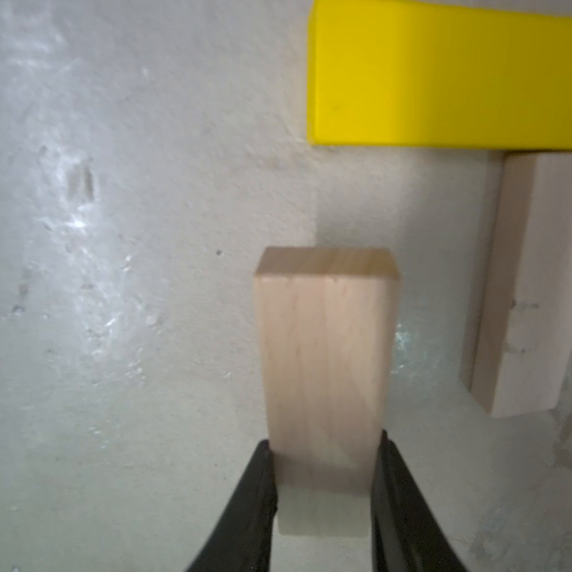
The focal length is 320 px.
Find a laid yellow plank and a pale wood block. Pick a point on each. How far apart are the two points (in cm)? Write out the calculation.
Laid yellow plank: at (423, 74), depth: about 8.1 cm
Pale wood block: at (325, 292), depth: about 7.1 cm
Difference across the image: about 5.7 cm
Depth difference = 8.1 - 7.1 = 1.0 cm
Total distance = sqrt(difference across the image^2 + depth difference^2) = sqrt(5.7^2 + 1.0^2) = 5.8 cm
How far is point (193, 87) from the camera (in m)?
0.085
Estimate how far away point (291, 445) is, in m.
0.086
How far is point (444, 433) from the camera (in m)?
0.141
